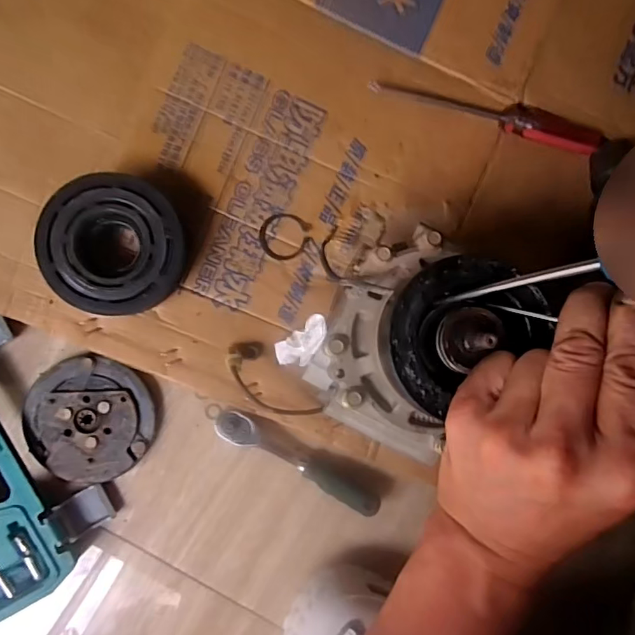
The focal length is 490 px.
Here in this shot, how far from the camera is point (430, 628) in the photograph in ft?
0.72

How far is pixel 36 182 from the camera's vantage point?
0.38m

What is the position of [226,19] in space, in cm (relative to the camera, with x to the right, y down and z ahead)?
(-7.3, -23.9, 39.5)

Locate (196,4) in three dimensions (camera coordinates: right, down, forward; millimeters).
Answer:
(-96, -249, 393)

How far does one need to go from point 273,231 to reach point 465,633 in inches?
11.81

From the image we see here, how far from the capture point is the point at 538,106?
0.41m

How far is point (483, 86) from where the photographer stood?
1.346 feet

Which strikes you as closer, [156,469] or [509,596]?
[509,596]

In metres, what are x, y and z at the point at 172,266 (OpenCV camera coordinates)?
(-0.107, -0.038, 0.366)

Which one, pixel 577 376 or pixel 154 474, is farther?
pixel 154 474

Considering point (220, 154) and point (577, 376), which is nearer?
point (577, 376)

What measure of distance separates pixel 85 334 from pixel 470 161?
1.131 feet

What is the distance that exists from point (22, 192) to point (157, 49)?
0.15 meters

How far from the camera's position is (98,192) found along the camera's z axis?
0.36 metres

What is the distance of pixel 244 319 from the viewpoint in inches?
15.98

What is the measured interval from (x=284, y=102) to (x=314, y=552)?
379 millimetres

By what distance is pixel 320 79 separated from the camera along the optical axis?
40.0 centimetres

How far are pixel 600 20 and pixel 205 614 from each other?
0.60 meters

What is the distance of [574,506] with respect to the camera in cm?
19.2

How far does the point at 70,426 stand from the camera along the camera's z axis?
0.39 m

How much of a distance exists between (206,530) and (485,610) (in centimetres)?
26.7
